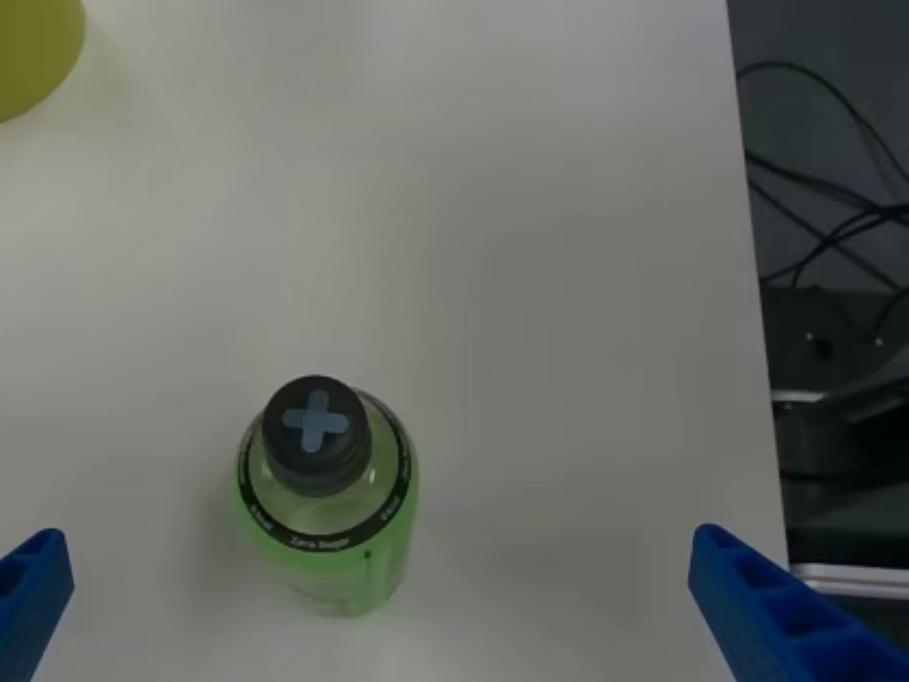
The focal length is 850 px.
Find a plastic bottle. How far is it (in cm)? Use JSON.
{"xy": [325, 490], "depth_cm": 24.3}
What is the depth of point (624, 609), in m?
0.41
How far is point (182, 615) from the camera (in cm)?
40.8
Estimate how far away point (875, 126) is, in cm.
150.4
